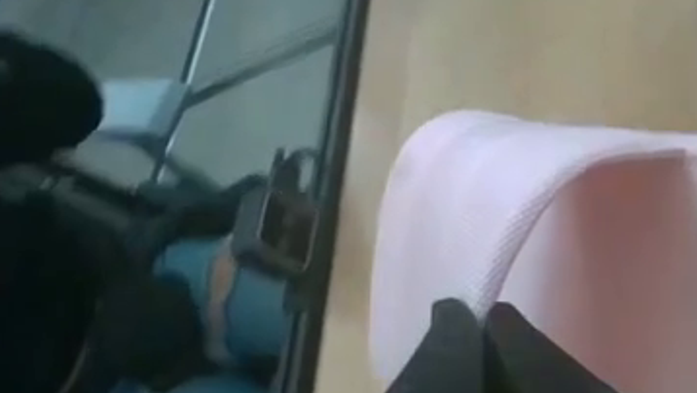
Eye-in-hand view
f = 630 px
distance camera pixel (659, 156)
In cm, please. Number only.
11
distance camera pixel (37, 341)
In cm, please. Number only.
82
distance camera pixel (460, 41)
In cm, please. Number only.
43
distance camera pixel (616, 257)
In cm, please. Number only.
12
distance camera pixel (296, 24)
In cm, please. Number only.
217
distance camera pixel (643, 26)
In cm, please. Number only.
34
